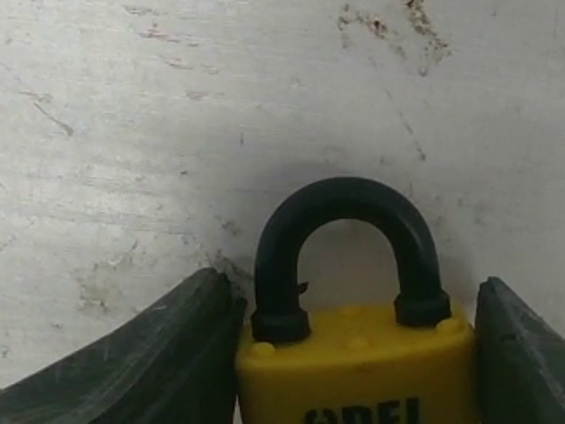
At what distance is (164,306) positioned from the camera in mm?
121

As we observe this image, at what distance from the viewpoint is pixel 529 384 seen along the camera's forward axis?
0.090m

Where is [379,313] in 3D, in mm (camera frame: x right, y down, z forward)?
(18, 19, 138)

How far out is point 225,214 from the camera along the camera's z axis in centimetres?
14.9

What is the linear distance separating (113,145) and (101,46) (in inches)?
0.72

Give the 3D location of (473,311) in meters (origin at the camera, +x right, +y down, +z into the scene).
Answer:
(0.040, 0.021, 0.152)

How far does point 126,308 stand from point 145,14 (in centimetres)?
5.9

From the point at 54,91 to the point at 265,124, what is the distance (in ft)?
0.127

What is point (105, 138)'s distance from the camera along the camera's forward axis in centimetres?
14.6

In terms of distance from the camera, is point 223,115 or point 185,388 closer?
point 185,388

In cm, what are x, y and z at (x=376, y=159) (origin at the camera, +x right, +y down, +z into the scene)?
(1.8, -1.0, 14.3)

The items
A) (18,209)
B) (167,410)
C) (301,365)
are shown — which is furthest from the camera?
(18,209)

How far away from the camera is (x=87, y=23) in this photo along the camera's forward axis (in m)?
0.139

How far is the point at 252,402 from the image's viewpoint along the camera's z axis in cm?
12.8

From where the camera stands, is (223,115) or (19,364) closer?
(223,115)

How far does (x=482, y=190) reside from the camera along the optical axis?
0.144 metres

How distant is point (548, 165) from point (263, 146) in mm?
55

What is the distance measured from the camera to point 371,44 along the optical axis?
0.136 metres

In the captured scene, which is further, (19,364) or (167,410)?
(19,364)

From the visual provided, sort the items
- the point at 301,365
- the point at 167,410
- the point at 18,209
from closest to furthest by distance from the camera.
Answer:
the point at 167,410 < the point at 301,365 < the point at 18,209

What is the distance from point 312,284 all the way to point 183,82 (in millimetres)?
46

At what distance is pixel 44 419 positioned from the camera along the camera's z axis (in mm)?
81
